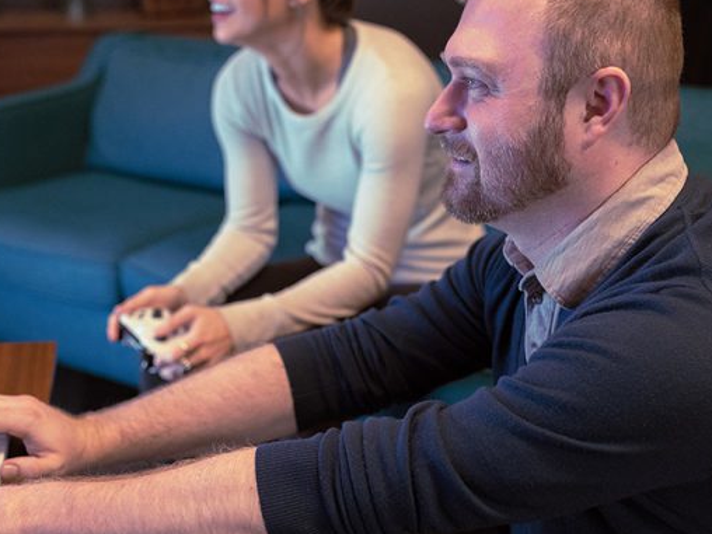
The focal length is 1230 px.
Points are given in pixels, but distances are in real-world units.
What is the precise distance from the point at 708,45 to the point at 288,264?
5.04 feet

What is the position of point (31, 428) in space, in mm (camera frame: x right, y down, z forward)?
(-338, 168, 1264)

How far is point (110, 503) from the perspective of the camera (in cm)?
108

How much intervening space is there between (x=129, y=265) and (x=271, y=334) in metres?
0.72

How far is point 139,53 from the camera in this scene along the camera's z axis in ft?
10.4

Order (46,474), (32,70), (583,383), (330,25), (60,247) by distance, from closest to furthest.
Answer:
(583,383)
(46,474)
(330,25)
(60,247)
(32,70)

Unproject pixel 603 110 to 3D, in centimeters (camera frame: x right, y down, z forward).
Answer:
(22, -14, 109)

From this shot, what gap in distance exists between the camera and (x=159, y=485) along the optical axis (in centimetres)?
108

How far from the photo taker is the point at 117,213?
2.80m

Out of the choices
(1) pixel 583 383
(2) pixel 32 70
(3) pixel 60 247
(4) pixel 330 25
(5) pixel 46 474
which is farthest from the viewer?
(2) pixel 32 70

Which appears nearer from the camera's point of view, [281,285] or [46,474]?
[46,474]

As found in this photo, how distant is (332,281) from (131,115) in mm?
1372

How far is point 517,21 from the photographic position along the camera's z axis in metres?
1.10

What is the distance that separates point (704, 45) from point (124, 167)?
1522 mm

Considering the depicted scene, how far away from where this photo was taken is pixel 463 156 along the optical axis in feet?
3.87

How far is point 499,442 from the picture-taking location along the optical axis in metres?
0.98

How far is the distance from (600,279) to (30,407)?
60 centimetres

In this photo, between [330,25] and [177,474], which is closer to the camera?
[177,474]

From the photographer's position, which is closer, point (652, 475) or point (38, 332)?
point (652, 475)

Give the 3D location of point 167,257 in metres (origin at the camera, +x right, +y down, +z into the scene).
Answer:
(-0.39, -0.02, 2.51)

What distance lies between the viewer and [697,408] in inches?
37.3

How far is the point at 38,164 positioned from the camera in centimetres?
311

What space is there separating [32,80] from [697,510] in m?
3.11
